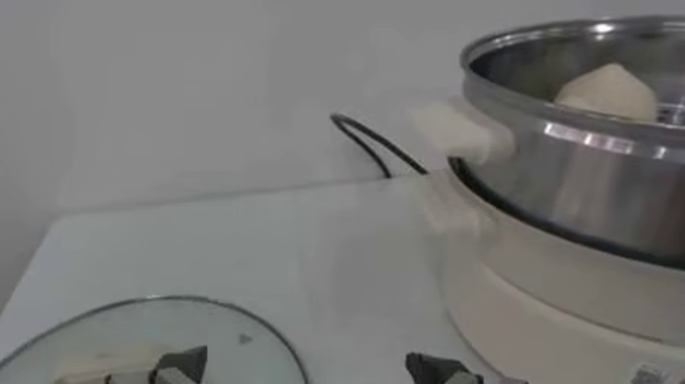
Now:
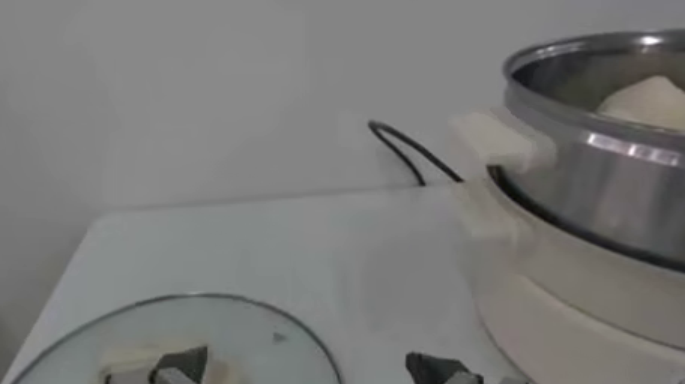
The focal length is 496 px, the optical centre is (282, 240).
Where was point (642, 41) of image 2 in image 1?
[595, 29]
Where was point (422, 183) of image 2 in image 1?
[388, 176]
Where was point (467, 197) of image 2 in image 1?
[431, 189]
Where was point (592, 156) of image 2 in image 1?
[549, 146]
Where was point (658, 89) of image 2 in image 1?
[613, 76]
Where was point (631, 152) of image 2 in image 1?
[587, 141]
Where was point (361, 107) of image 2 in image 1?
[323, 100]
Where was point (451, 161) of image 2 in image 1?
[415, 153]
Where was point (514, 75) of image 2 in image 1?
[471, 65]
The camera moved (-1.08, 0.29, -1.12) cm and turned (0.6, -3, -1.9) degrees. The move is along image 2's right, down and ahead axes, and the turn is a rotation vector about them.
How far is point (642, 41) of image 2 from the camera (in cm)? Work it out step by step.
In image 1: (595, 29)
Lens distortion: small
Corrected for the turn = (595, 29) rotated by (-0.6, 3, 1.9) degrees = (638, 39)
Disparity in x = 638 - 642 = -4 px, too small to triangulate
Depth ≈ 42.0 cm
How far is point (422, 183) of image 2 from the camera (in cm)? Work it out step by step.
In image 1: (388, 176)
Lens distortion: small
Corrected for the turn = (388, 176) rotated by (-0.6, 3, 1.9) degrees = (417, 185)
Disparity in x = 417 - 422 = -5 px, too small to triangulate
Depth ≈ 69.4 cm
